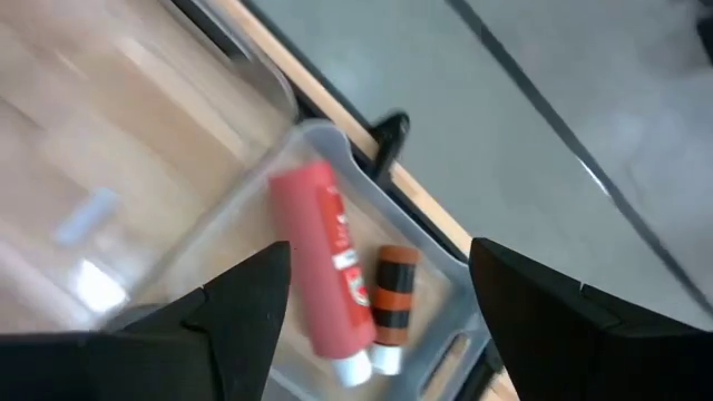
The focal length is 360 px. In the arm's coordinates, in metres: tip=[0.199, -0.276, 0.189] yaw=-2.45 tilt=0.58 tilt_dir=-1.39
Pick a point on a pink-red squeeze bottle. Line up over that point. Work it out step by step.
Pink-red squeeze bottle: at (310, 216)
Where the gripper would land: (303, 252)
Gap right in the picture ≈ 0.003 m
Gap up in the picture ≈ 0.024 m
Picture right, in the arm's axes = (cos(yaw), sin(yaw)) = (cos(-2.45), sin(-2.45)) = (-0.770, -0.638)
Picture up, in the arm's axes = (-sin(yaw), cos(yaw)) = (0.638, -0.770)
Move = gap right × picture right + gap up × picture up = 0.003 × (-0.770, -0.638) + 0.024 × (0.638, -0.770) = (0.013, -0.020) m
Goal = tip + move = (0.199, -0.276) + (0.013, -0.020) = (0.212, -0.296) m
Length of the move = √(0.013² + (-0.020)²) = 0.024 m
Lined up already (within 0.02 m)? 0.024 ≥ 0.02, so no
